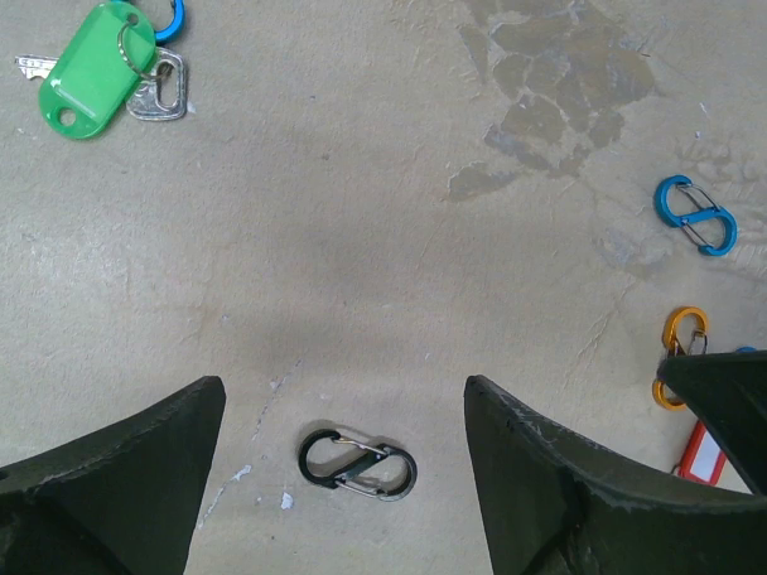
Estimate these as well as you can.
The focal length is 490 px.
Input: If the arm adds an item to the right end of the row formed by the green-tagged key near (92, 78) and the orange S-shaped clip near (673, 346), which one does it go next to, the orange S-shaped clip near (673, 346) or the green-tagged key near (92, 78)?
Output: the orange S-shaped clip
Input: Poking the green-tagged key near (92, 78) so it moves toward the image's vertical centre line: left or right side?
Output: left
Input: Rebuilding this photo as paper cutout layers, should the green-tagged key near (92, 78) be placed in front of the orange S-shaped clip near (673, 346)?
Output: yes
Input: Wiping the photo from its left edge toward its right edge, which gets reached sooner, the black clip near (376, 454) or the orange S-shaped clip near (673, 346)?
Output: the black clip
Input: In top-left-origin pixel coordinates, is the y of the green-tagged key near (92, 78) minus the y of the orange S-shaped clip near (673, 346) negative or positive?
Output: negative
